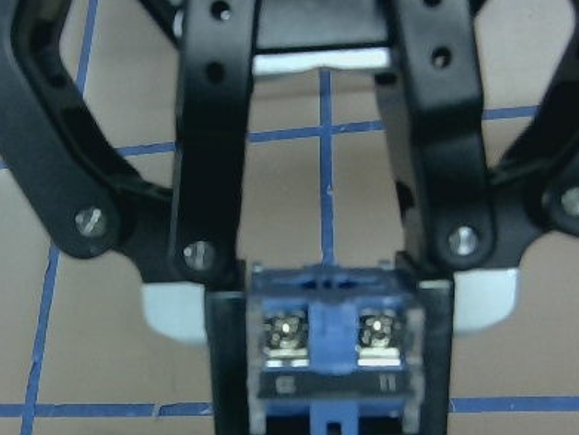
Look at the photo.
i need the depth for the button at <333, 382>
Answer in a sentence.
The depth is 5.6 inches.

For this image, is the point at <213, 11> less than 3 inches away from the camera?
no

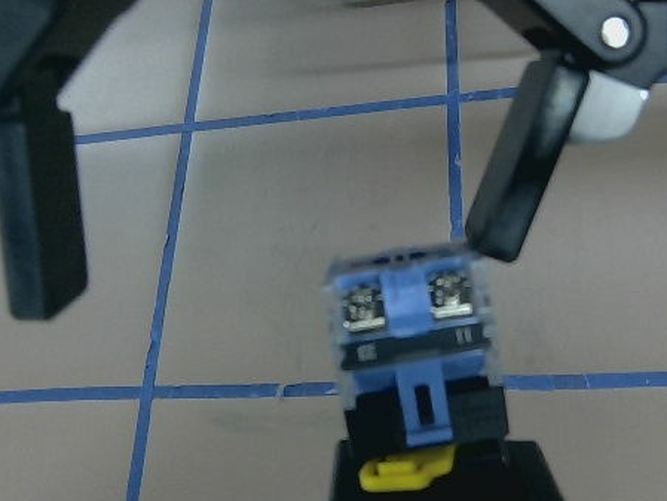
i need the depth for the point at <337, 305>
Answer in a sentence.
The depth is 5.0 inches.

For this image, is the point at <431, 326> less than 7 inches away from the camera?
yes

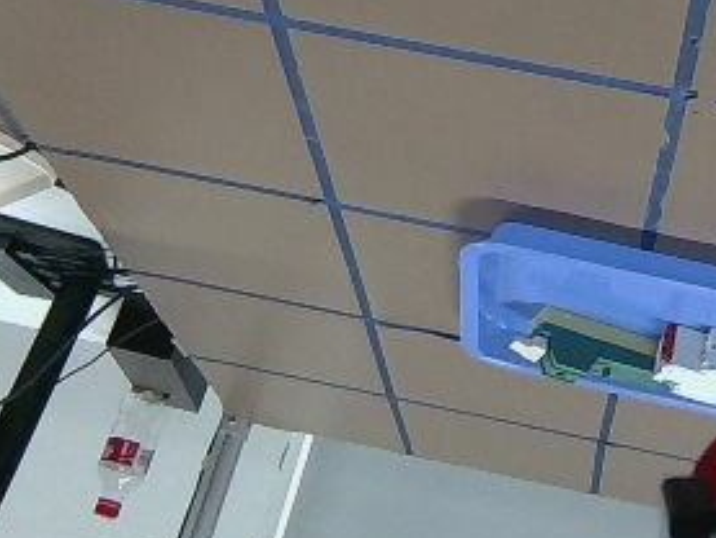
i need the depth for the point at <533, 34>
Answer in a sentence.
The depth is 25.1 inches.

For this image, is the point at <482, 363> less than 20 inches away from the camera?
no

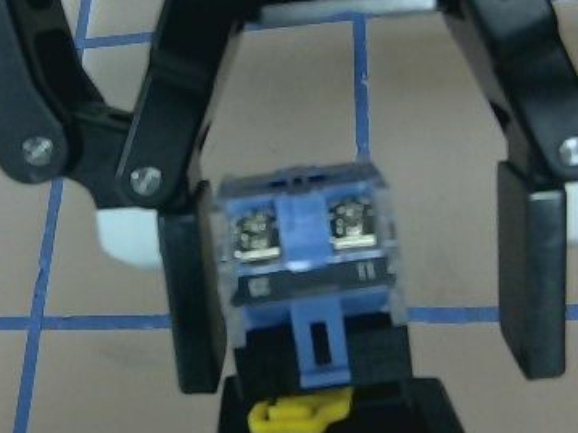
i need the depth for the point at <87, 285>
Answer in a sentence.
The depth is 20.7 inches.

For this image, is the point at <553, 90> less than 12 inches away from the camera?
yes

